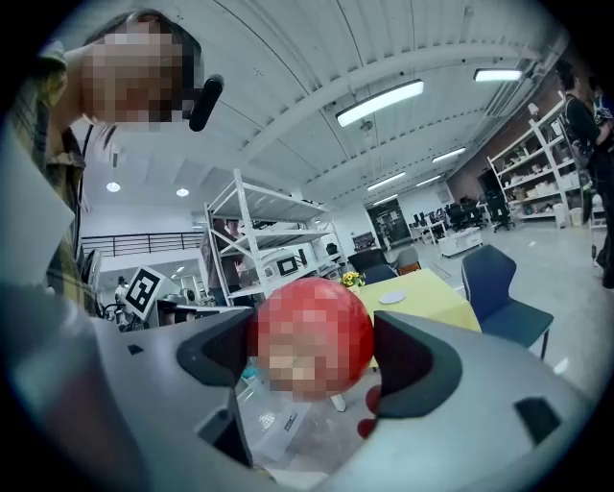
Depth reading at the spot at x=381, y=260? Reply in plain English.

By my estimate, the spot at x=381, y=260 is 1.7 meters from the camera.

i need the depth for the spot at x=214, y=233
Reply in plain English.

By my estimate, the spot at x=214, y=233 is 1.3 meters from the camera.

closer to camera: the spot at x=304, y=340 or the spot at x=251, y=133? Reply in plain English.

Between the spot at x=304, y=340 and the spot at x=251, y=133, the one more in the foreground is the spot at x=304, y=340.

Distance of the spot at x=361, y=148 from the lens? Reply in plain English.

The depth at the spot at x=361, y=148 is 2.7 meters.

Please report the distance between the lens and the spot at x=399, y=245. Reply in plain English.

The distance from the camera to the spot at x=399, y=245 is 5.3 meters.

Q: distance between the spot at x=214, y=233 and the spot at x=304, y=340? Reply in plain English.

Straight-line distance, the spot at x=214, y=233 to the spot at x=304, y=340: 1.6 meters.

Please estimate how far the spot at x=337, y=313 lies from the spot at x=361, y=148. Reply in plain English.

The distance of the spot at x=337, y=313 from the spot at x=361, y=148 is about 3.5 meters.

